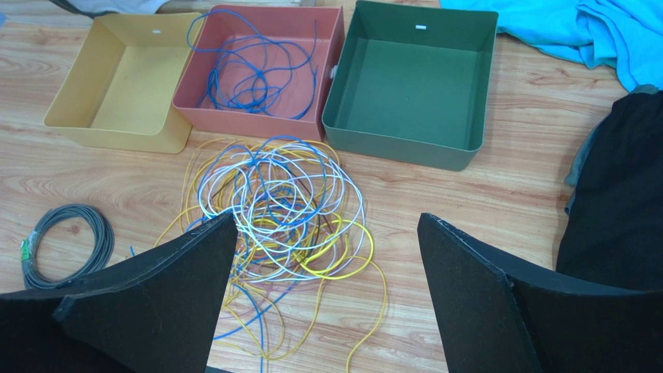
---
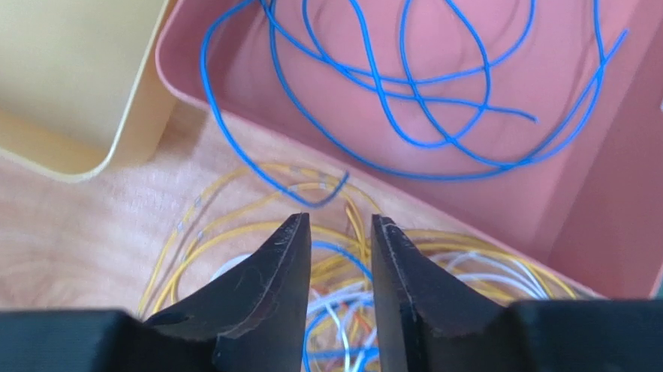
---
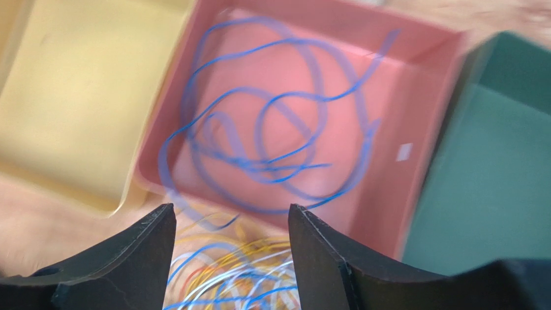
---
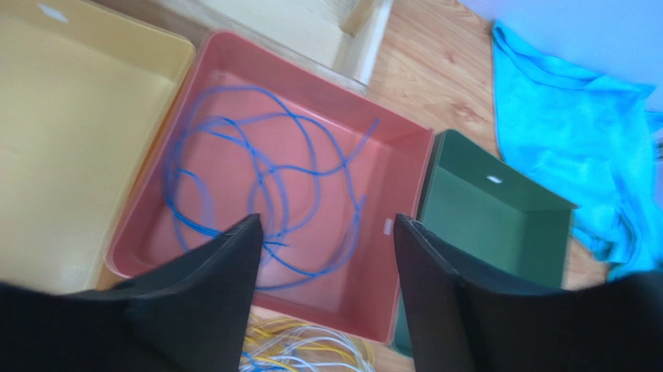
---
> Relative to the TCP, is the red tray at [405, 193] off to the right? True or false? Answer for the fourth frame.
True.
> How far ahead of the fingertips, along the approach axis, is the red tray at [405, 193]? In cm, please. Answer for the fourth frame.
9.7
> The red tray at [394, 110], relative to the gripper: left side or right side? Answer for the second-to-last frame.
right
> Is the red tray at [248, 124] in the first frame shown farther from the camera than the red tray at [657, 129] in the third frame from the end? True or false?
True.
